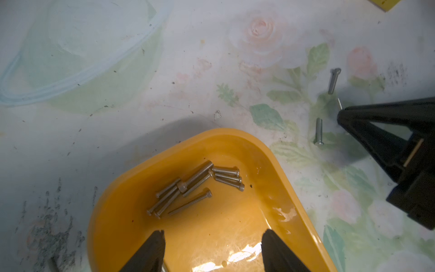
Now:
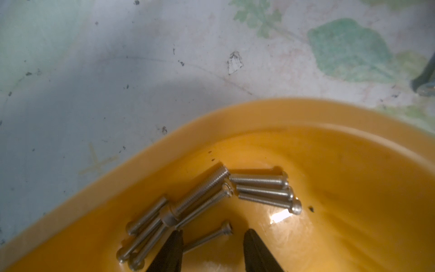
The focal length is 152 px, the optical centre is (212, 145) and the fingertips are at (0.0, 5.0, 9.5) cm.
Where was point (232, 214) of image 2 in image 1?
[212, 188]
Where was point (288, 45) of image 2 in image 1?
[241, 111]
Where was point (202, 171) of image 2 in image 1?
[199, 164]
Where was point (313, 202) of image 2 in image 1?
[251, 182]
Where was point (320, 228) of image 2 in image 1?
[254, 194]
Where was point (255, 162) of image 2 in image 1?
[225, 162]
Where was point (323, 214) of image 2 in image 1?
[256, 187]
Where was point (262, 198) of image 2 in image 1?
[227, 181]
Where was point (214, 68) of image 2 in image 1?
[208, 116]
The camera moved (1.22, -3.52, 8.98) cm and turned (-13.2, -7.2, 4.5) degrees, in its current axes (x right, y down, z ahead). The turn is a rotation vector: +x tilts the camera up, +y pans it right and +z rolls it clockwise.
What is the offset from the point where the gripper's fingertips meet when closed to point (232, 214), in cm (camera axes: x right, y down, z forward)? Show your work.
Match in image 1: (212, 188)
Lens distortion: small
With the camera's turn undone = (212, 188) rotated by (13.2, 7.2, -4.5) degrees = (233, 151)
Parallax in y = 151 - 214 = -63 px
Pixels from centre = 151 - 145 = 6 px
Depth = (focal length * move down - pixels from centre * move ahead) / parallax = (152 * (-3.52) - 6 * 8.98) / (-63) = (-535.04 - 53.88) / (-63) = -588.92 / (-63) = 9.3 cm
Right of the camera: about 1.2 cm
Down from the camera: about 4.0 cm
From the fingertips = (right, down, depth) - fingertips = (1.2, 4.0, 9.3) - (0.0, 5.0, 9.5) = (1.2, -1.0, -0.2) cm
Is that point where the fingertips would close? maybe
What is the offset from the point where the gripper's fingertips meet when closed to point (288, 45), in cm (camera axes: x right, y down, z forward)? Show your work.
Match in image 1: (241, 111)
Lens distortion: small
With the camera's turn undone = (241, 111) rotated by (13.2, 7.2, -4.5) degrees = (260, 66)
Parallax in x = 260 - 288 = -28 px
Pixels from centre = 260 - 212 = 48 px
Depth = (focal length * move right - pixels from centre * move ahead) / parallax = (152 * 1.22 - 48 * 8.98) / (-28) = (185.44 - 431.04) / (-28) = -245.6 / (-28) = 8.8 cm
Right of the camera: about 4.4 cm
Down from the camera: about -5.4 cm
From the fingertips = (right, down, depth) - fingertips = (4.4, -5.4, 8.8) - (0.0, 5.0, 9.5) = (4.4, -10.4, -0.7) cm
Is that point where the fingertips would close? no
